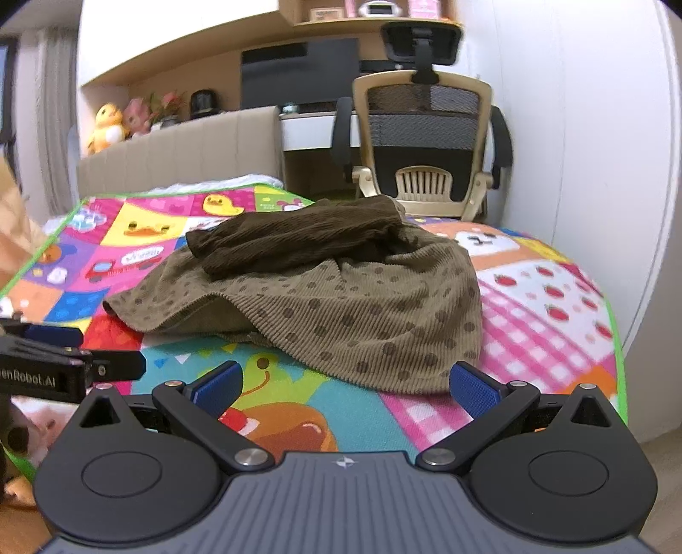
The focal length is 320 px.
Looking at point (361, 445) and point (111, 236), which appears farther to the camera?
point (111, 236)

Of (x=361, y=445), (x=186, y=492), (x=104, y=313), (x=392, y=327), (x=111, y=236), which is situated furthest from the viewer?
(x=111, y=236)

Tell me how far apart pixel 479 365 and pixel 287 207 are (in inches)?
31.46

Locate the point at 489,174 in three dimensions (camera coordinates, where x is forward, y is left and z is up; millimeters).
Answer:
(944, -478, 392)

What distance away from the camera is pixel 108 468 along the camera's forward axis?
0.135 ft

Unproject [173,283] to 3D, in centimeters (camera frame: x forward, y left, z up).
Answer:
(35.9, 22.0, 1.0)

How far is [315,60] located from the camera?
137.2 cm

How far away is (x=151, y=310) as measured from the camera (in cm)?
31.3

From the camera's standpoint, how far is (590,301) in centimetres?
31.4

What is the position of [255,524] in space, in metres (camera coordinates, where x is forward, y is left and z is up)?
(0.038, 0.014, -0.036)

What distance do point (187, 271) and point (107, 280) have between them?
177 mm

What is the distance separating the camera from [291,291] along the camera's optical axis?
322mm

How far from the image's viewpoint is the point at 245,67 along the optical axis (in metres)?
1.403

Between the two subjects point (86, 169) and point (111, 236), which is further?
point (86, 169)

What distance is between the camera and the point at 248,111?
1.200 metres

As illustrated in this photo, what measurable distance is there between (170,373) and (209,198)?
0.714 metres

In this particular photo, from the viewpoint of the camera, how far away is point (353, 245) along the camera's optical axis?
36.4cm

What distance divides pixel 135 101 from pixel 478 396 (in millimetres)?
2452

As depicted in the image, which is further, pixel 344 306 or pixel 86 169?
pixel 86 169

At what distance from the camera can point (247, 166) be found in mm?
1289

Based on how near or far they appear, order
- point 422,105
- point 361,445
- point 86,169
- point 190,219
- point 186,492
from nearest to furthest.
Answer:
point 186,492 < point 361,445 < point 190,219 < point 422,105 < point 86,169

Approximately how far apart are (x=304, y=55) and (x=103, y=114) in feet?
4.414

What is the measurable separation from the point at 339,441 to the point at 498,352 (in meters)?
0.147
